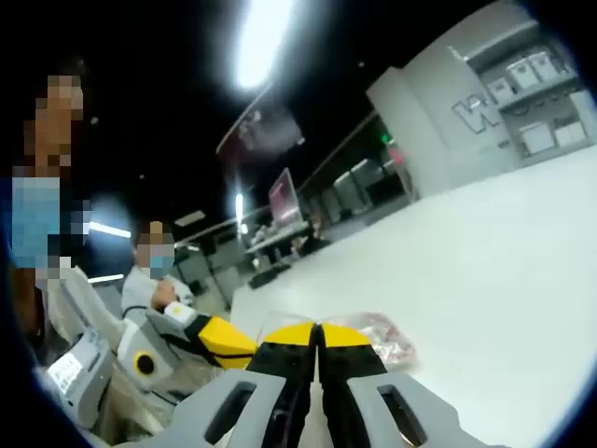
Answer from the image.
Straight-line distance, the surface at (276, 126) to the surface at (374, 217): 78.3 inches.
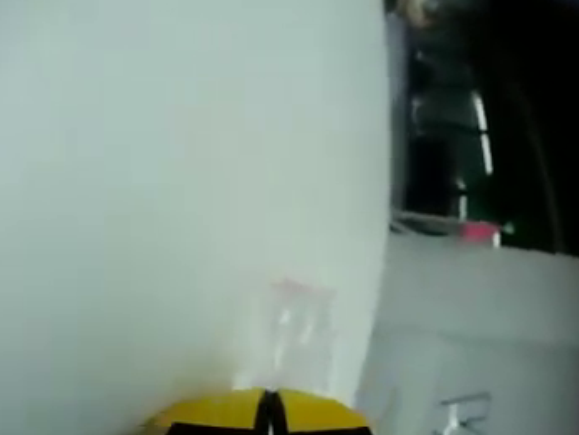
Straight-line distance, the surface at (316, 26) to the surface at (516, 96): 147.2 inches.
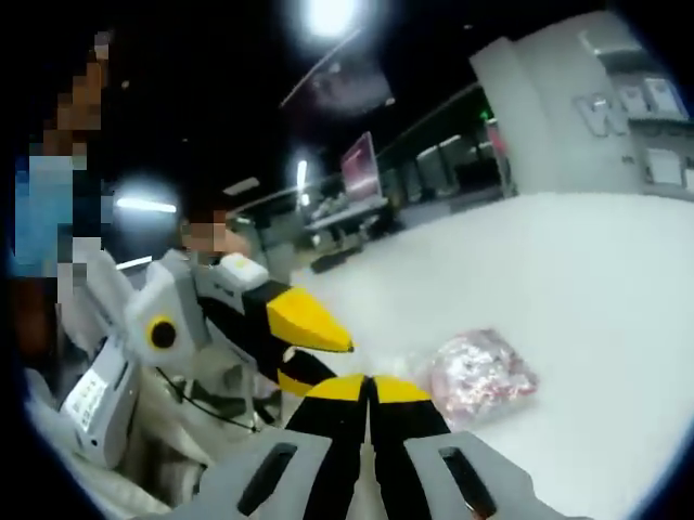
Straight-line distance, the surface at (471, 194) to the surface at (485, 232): 82.9 inches.
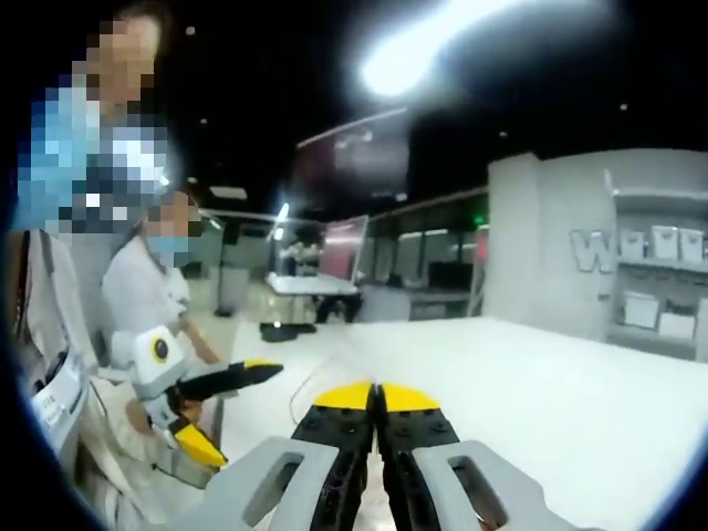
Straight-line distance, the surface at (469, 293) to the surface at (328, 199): 98.6 inches.
